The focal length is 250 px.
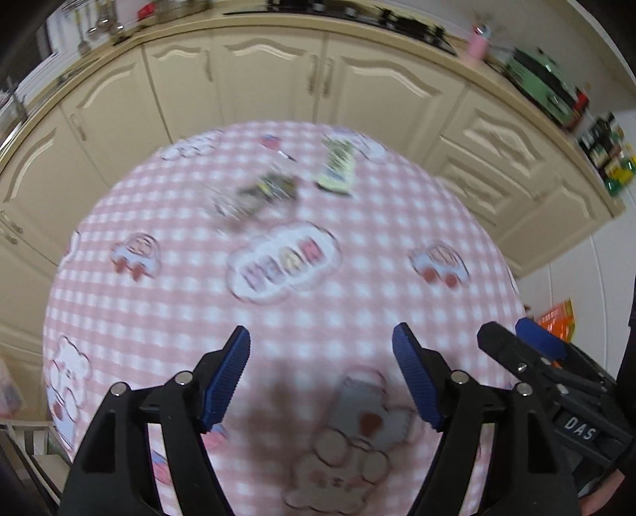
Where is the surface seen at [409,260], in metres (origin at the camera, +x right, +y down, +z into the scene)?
(0.082, -0.004, 0.216)

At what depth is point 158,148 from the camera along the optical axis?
961 millimetres

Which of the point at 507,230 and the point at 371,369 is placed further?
the point at 507,230

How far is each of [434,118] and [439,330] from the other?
2.172 ft

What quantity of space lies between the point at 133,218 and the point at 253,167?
14.3cm

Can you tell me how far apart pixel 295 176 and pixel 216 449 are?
259 mm

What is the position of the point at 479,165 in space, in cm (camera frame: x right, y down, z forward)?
(52.1, -32.9, 62.8)

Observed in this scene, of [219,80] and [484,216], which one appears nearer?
[219,80]

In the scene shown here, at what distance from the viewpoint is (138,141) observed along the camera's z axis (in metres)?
0.80

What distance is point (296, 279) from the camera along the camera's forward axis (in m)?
0.20

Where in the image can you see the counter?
(189, 28)

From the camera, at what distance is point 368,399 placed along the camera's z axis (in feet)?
0.54

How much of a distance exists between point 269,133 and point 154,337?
0.26 meters

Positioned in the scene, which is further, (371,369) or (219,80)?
(219,80)

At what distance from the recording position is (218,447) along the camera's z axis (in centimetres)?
13.6

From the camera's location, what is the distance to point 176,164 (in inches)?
9.20

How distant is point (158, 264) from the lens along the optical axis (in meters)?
0.19

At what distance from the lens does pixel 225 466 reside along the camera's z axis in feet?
0.42
